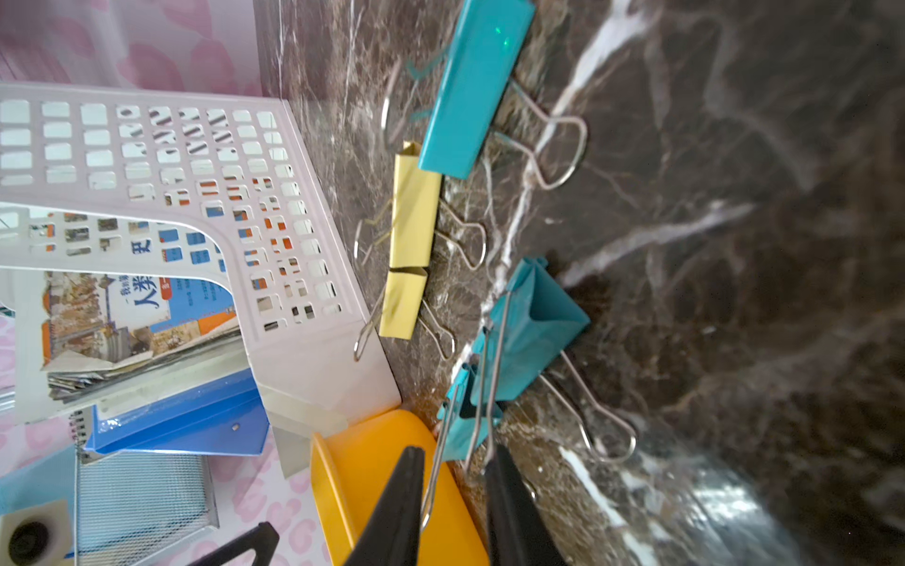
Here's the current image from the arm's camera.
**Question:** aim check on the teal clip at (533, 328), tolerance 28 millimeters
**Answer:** no

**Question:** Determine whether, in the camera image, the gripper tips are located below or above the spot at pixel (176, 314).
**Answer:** below

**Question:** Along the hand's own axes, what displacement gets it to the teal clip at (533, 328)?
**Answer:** right: 24 millimeters, up: 36 millimeters, forward: 15 millimeters

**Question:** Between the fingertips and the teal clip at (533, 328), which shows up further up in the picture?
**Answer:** the teal clip at (533, 328)

